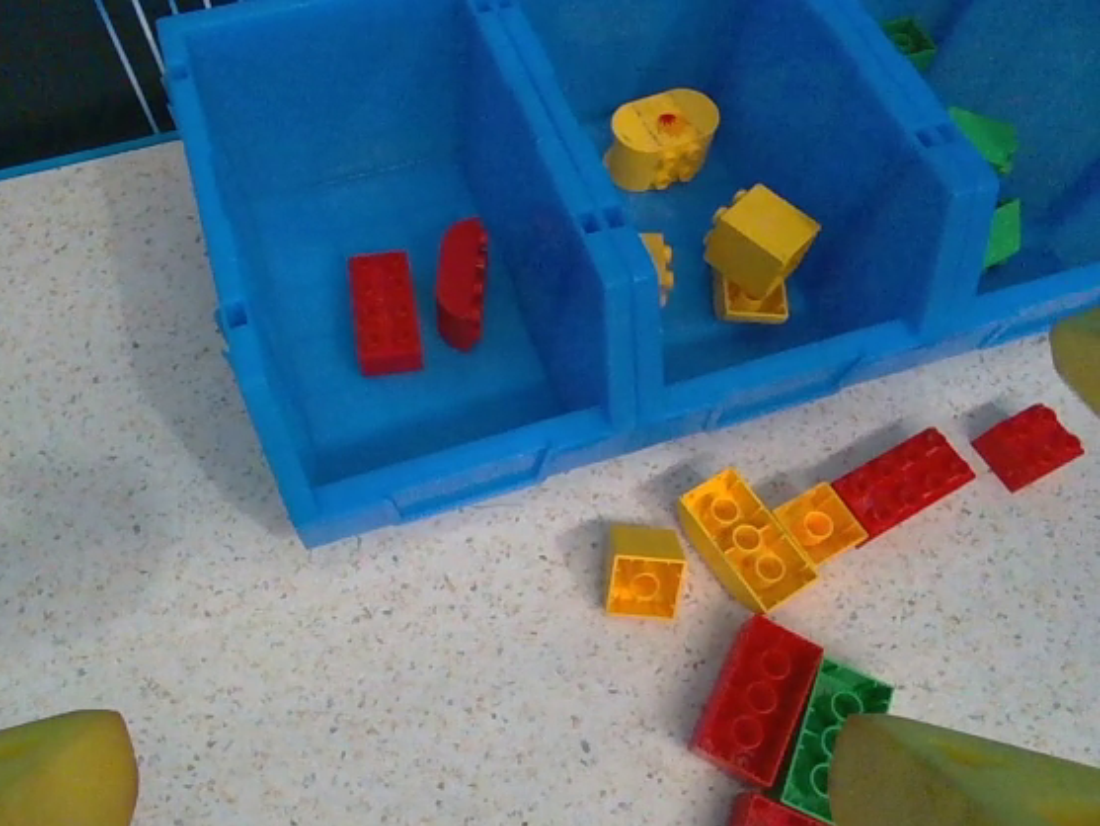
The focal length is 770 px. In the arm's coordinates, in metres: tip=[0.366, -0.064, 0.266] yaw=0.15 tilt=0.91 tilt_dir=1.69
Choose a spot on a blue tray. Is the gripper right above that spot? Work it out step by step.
Blue tray: pixel (346, 127)
Going straight down, the gripper lands at: (463, 810)
Offset right in the picture ≈ -0.067 m
Offset up in the picture ≈ 0.340 m
Picture right, in the arm's axes = (cos(yaw), sin(yaw)) = (cos(0.15), sin(0.15)) = (0.989, 0.149)
Picture up, in the arm's axes = (-sin(yaw), cos(yaw)) = (-0.149, 0.989)
Move = offset right × picture right + offset up × picture up = -0.067 × (0.989, 0.149) + 0.340 × (-0.149, 0.989) = (-0.117, 0.326) m
New position = tip + move = (0.366, -0.064) + (-0.117, 0.326) = (0.249, 0.262) m
Length of the move = √((-0.117)² + 0.326²) = 0.346 m
Lined up (within 0.02 m)? 0.346 ≥ 0.02, so no
